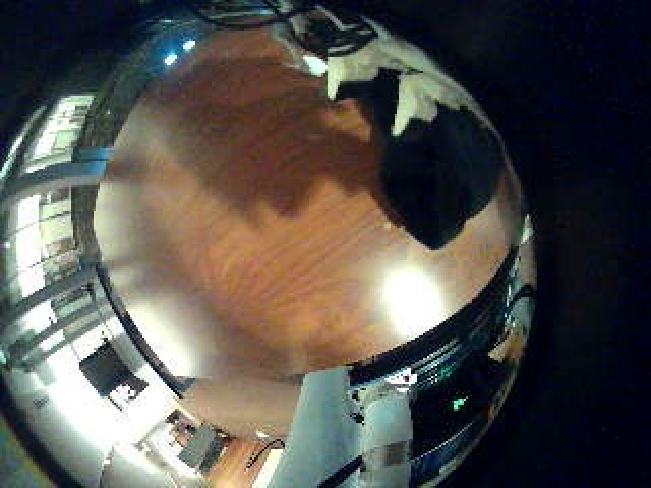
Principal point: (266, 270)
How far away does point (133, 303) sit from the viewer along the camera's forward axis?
1.028ft

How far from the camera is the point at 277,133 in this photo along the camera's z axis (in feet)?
0.35

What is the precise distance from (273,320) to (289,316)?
0.068ft

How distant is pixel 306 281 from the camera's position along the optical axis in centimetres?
14.2

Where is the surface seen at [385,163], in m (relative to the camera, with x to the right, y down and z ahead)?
(0.098, -0.087, 0.085)

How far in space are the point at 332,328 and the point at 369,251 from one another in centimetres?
8.6

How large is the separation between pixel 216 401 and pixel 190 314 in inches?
104.74

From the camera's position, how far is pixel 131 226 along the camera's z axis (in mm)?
219

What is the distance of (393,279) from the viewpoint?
111mm

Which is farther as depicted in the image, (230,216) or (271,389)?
(271,389)

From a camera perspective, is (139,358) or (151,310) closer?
(151,310)

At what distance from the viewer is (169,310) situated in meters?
0.24

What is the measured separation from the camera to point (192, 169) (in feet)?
0.47

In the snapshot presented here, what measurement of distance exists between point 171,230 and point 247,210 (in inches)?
4.57

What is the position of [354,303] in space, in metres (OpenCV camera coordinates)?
(0.086, 0.032, 0.131)

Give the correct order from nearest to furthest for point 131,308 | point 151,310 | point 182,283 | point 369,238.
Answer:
point 369,238 < point 182,283 < point 151,310 < point 131,308

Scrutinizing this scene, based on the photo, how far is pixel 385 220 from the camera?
0.331 feet

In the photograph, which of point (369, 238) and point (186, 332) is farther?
point (186, 332)

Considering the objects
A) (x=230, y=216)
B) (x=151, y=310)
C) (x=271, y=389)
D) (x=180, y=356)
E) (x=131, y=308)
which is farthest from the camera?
(x=271, y=389)

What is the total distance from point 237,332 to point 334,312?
0.13 metres

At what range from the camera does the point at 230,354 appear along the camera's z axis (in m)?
0.22

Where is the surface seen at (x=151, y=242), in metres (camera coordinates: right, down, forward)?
(-0.181, -0.044, 0.206)

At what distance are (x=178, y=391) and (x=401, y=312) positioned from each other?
912mm
